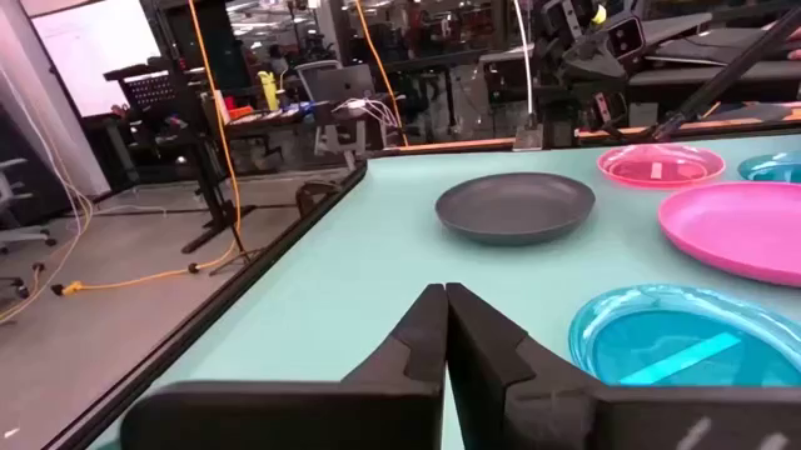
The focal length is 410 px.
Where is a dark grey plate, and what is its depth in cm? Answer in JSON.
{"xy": [510, 208], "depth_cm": 55.3}
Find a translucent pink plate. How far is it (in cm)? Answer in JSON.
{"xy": [663, 166], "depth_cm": 58.8}
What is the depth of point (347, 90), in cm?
240.0
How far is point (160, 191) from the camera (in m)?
4.313
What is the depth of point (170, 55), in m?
2.116
